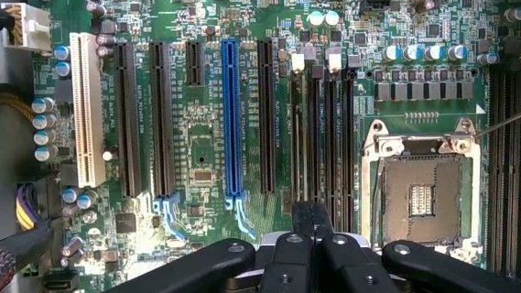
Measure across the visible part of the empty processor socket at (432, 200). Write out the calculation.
Actual size ≈ 5.0 cm
Edge pixels: (383, 199), (460, 201)
Size in pixels = sqrt((460 - 383)^2 + (201 - 199)^2) = 77 px
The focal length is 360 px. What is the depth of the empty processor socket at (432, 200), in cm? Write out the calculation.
Depth = focal length * actual size / size in pixels = 360 * 5.0 / 77 = 23.4 cm
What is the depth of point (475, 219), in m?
0.23
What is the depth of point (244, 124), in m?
0.22
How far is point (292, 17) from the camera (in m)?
0.22
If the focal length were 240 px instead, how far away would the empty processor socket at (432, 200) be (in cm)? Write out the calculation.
Depth = focal length * actual size / size in pixels = 240 * 5.0 / 77 = 15.6 cm
